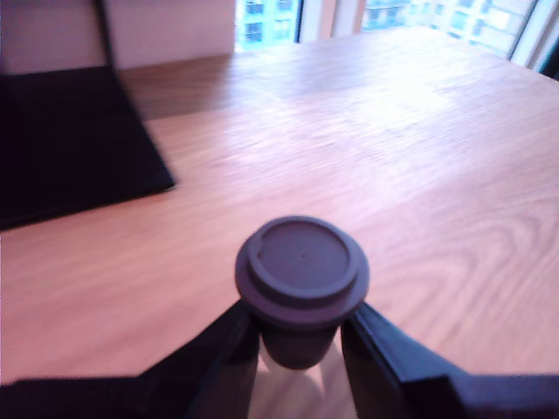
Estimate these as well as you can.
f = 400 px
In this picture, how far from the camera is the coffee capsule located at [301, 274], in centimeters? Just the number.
10.0

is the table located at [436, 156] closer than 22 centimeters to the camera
Nope

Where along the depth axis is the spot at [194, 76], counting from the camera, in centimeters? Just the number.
37.5

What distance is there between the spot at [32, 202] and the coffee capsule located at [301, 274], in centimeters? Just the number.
18.3

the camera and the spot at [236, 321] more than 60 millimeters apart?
Yep

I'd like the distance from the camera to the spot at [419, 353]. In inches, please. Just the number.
3.4

